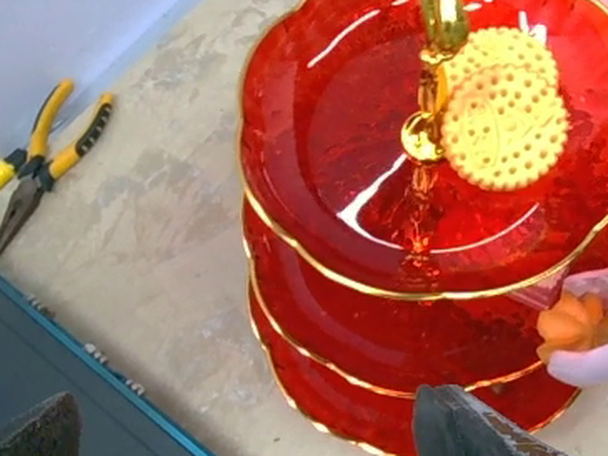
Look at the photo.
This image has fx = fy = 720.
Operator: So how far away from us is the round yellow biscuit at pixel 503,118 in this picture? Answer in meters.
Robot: 0.274
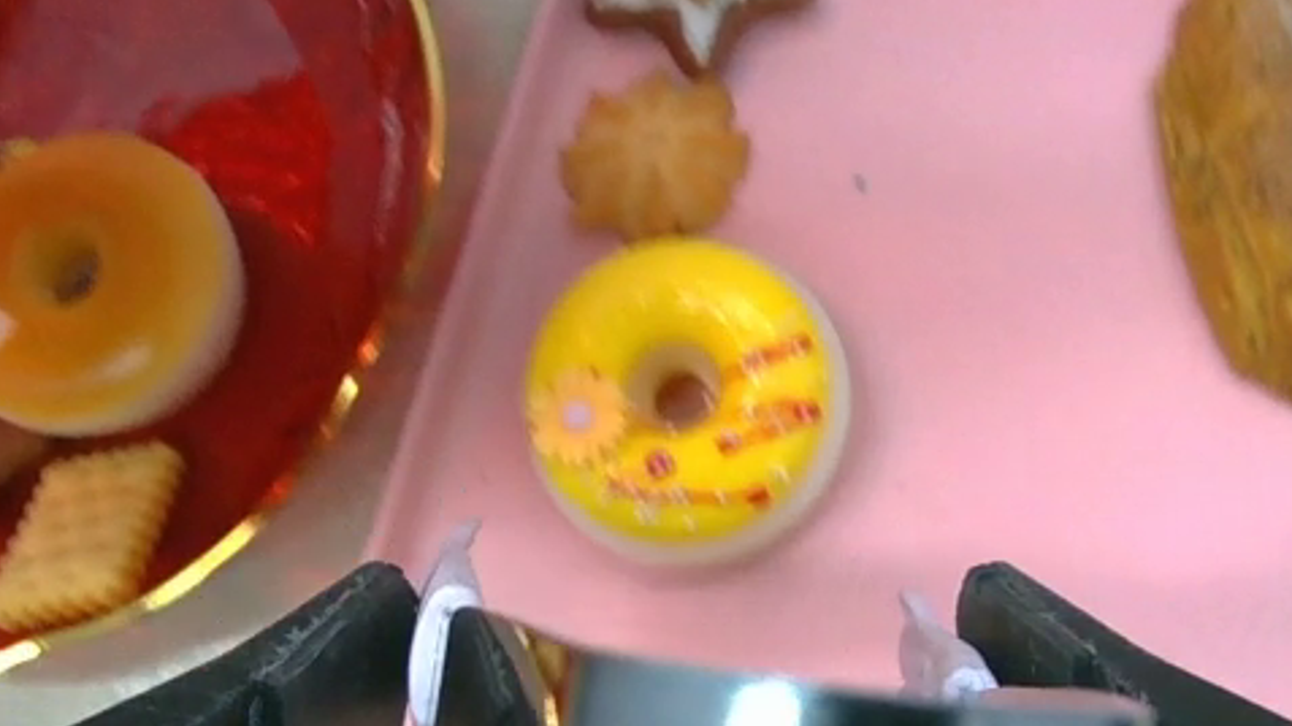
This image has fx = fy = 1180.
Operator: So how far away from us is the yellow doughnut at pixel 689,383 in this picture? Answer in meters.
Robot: 0.242
